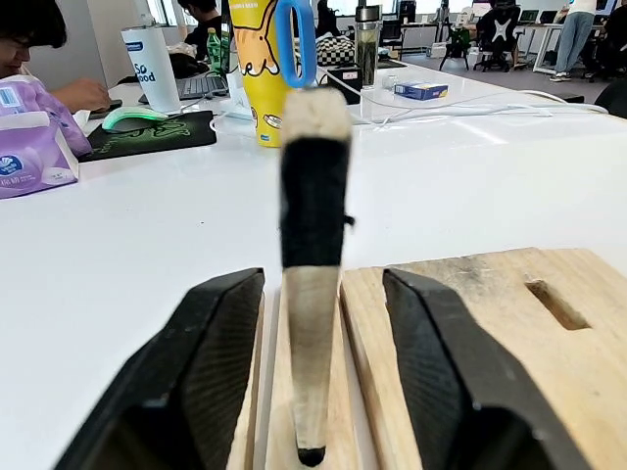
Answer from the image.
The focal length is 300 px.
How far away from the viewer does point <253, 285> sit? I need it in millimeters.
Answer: about 91 mm
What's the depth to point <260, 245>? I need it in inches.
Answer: about 10.2 in
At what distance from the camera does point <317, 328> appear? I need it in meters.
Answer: about 0.065 m
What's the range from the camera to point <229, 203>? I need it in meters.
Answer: about 0.325 m
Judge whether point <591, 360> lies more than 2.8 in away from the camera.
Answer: yep
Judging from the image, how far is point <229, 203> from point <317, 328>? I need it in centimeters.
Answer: about 28.7 cm
